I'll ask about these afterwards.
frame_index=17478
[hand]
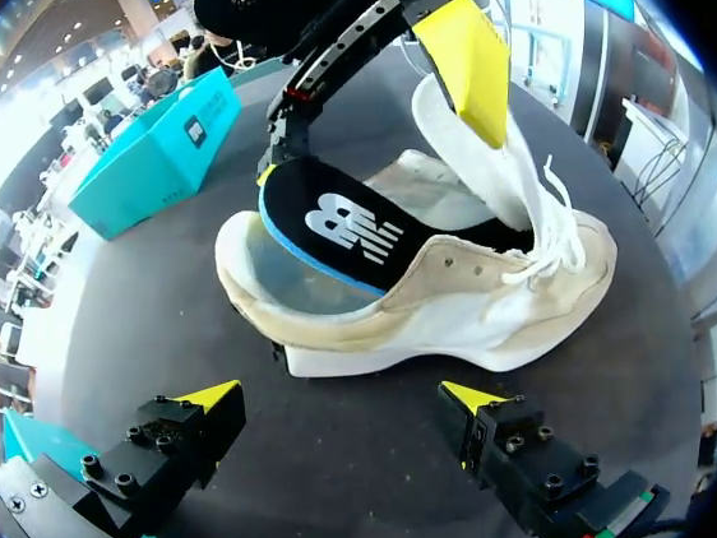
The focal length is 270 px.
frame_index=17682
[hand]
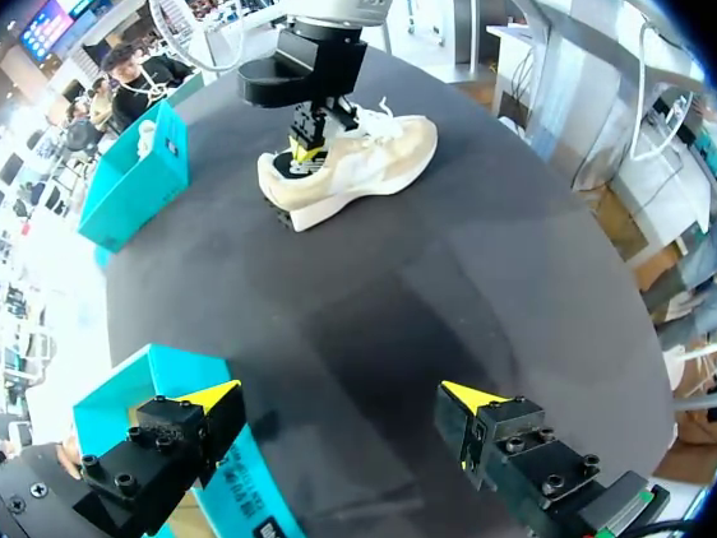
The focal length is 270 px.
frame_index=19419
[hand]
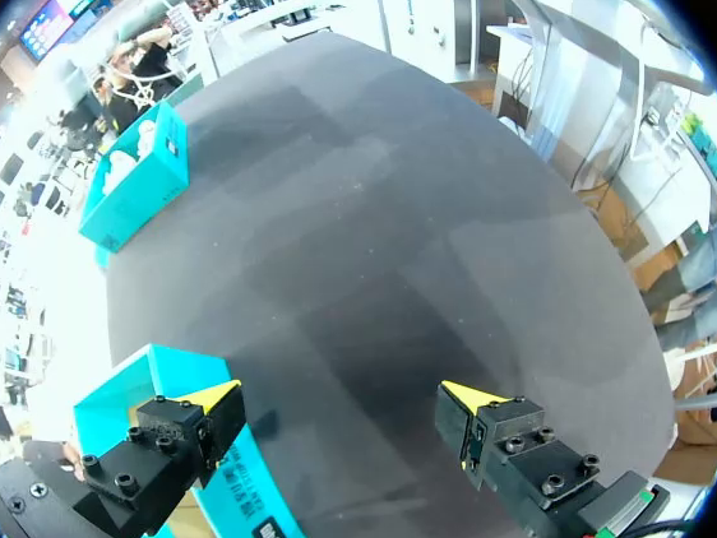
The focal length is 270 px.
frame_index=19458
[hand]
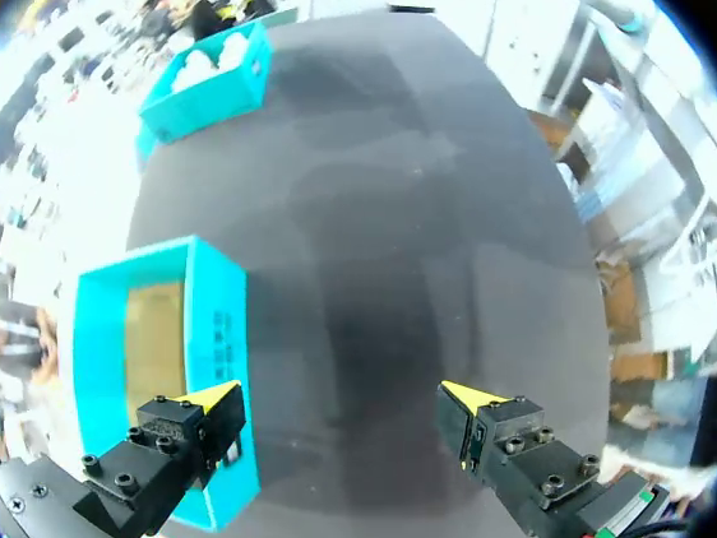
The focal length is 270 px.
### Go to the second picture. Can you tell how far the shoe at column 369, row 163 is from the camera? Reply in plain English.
The shoe at column 369, row 163 sits about 35.2 cm away.

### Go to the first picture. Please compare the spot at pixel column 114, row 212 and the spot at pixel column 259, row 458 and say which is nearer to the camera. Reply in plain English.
The spot at pixel column 259, row 458 is closer to the camera.

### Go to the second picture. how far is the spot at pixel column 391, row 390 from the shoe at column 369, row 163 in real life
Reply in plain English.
Estimated: 29.5 cm.

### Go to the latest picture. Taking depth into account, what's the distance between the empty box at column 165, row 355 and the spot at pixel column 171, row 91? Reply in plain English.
74.8 cm or so.

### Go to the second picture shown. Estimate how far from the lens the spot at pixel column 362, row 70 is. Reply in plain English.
It's about 57.9 cm away.

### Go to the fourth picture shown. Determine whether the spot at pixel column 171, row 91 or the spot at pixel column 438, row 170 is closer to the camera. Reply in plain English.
The spot at pixel column 438, row 170 is nearer.

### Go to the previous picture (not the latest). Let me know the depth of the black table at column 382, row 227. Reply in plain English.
Around 38.3 cm.

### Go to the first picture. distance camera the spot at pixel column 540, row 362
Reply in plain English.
I'd estimate 16.4 cm.

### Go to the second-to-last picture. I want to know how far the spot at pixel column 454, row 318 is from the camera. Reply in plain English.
Looks like 31.9 cm.

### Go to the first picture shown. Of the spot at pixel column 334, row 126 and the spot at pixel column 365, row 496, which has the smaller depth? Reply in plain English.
That's the spot at pixel column 365, row 496.

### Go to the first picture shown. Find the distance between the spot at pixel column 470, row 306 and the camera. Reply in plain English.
Roughly 12.5 cm.

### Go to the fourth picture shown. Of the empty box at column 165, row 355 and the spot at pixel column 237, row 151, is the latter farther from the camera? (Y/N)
Y

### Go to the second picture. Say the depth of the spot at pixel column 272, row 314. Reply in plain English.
Somewhere near 35.9 cm.

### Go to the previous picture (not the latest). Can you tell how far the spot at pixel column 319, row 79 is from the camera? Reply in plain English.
That's 59.2 cm.

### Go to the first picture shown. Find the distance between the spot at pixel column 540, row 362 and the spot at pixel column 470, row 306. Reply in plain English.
Around 10.7 cm, point to point.

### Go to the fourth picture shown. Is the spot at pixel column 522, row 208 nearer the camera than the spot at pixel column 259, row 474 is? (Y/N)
N

